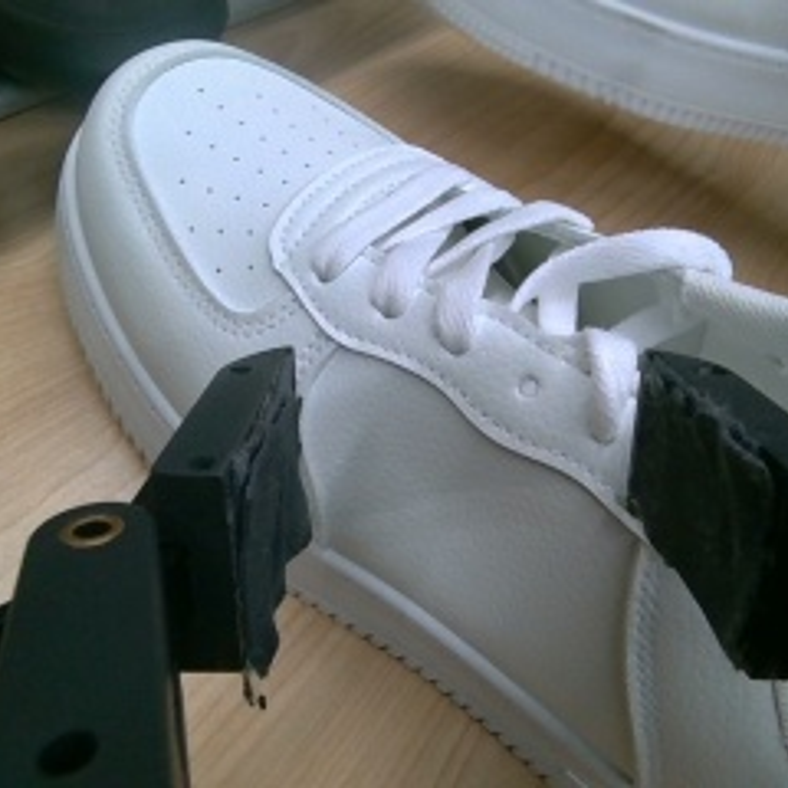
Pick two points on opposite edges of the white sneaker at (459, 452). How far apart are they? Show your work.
True span ≈ 10.7 cm
Edge pixels: (383, 642), (558, 207)
Span in the image = sqrt((558 - 383)^2 + (642 - 207)^2) = 469 px
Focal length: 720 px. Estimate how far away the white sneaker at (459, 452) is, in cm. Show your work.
Depth = focal length * true span / span in the image = 720 * 10.7 / 469 = 16.4 cm
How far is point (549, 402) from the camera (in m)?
0.127
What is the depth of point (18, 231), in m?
0.207
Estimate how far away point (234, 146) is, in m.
0.169
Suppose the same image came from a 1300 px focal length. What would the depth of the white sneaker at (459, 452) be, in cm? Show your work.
Depth = focal length * true span / span in the image = 1300 * 10.7 / 469 = 29.7 cm
